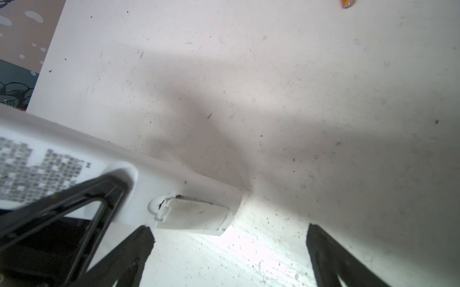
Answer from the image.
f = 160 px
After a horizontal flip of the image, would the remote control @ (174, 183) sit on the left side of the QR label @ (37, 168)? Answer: yes
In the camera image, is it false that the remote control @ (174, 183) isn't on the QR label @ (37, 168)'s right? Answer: yes
